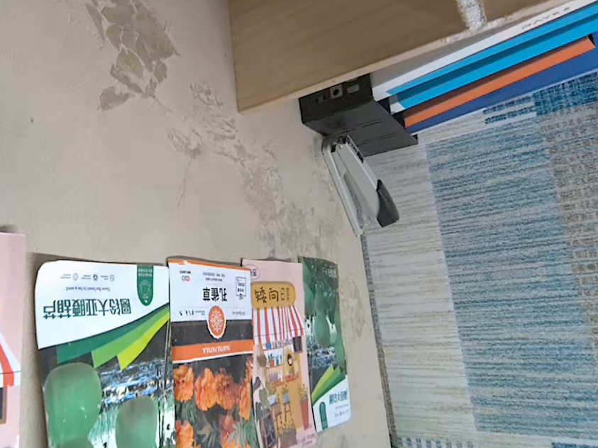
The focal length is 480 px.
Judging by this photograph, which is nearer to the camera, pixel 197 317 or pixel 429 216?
pixel 197 317

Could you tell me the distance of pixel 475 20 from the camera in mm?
389

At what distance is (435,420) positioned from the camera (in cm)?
78.5

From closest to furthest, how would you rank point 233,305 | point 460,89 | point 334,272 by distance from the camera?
point 233,305
point 334,272
point 460,89

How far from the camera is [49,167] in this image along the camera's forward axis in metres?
0.25

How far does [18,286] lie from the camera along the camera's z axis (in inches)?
8.74

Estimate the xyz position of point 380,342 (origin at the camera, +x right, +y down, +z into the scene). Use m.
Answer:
(0.117, 0.177, 0.826)

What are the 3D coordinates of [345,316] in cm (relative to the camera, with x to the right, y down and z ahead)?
(5.1, 11.3, 66.1)

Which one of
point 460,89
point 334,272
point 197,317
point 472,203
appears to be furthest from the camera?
point 472,203

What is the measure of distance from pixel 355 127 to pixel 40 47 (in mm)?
484

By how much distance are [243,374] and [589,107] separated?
0.59 metres

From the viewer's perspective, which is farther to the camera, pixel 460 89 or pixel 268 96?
pixel 460 89

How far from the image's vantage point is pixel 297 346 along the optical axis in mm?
508

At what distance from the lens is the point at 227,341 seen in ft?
1.28

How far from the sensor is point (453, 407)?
0.78 meters

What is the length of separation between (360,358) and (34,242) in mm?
523

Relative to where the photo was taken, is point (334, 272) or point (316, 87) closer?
point (316, 87)

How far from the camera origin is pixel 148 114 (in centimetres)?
34.8

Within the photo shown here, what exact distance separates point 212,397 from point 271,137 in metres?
0.28

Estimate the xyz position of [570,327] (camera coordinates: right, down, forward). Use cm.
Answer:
(33.3, 12.4, 72.9)

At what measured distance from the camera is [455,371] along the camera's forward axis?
779 millimetres

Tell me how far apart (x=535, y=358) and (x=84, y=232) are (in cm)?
65.9

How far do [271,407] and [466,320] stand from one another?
16.76 inches
